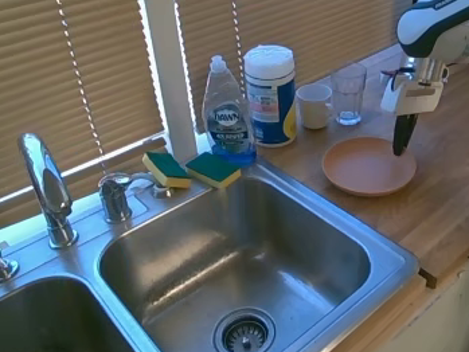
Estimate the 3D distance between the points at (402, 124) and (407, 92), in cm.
8.2
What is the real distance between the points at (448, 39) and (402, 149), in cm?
29.1
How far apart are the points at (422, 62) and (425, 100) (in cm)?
10.6
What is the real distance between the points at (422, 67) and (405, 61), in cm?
4.0
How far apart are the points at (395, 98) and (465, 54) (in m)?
0.156
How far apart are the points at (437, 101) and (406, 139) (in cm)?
11.9
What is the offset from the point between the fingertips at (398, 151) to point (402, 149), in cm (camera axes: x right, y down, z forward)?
0.7, -0.4, -1.3
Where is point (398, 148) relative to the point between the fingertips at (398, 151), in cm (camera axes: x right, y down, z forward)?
-0.2, -0.7, -1.6
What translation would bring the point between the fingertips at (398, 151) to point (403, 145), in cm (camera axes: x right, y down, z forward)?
0.9, -1.3, -1.4
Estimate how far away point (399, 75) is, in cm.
106.7
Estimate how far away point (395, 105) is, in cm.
106.1
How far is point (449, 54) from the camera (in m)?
0.993
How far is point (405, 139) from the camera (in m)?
1.155
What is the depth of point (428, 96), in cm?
116.3
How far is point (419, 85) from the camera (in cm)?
110.8
